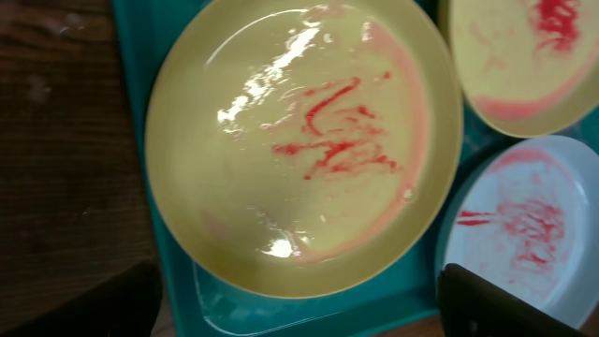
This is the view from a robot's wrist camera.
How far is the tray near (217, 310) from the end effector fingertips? 125 millimeters.
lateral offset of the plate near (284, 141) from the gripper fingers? 9 millimeters left.
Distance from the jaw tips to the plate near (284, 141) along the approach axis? 96 millimeters.
